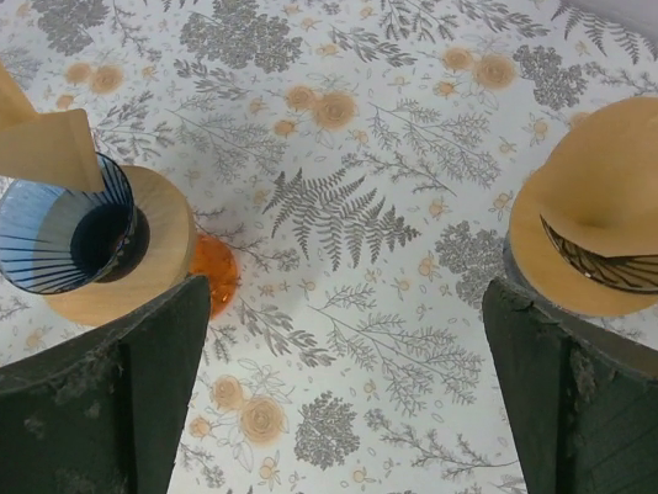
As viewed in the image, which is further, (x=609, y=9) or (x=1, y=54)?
(x=1, y=54)

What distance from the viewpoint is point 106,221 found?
1.154 feet

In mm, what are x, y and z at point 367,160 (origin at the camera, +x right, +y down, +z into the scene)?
(40, -88, 487)

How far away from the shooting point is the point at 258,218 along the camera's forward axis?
1.613ft

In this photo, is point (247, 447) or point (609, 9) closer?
point (247, 447)

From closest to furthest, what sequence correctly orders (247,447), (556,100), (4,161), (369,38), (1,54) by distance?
(4,161) → (247,447) → (556,100) → (369,38) → (1,54)

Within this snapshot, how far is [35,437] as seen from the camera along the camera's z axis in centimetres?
7.1

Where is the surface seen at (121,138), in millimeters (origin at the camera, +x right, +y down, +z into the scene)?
(-233, -122, 547)

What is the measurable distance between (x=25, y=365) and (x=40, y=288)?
255mm

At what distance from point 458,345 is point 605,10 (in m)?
0.38

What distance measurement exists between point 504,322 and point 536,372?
2.3 centimetres

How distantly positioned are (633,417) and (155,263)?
31.8 centimetres

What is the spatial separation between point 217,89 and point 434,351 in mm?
366

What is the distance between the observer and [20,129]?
0.26 meters

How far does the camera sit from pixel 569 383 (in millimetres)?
92

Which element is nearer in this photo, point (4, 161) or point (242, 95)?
point (4, 161)

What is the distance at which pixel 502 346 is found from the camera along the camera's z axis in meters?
0.13

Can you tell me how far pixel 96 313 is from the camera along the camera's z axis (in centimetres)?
33.8

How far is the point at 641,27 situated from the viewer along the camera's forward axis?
469mm

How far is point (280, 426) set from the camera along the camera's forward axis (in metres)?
0.43

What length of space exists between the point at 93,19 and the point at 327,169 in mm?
374

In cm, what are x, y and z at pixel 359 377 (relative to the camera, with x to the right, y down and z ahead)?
(2.7, 11.6, 43.4)

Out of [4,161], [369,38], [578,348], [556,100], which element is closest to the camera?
[578,348]
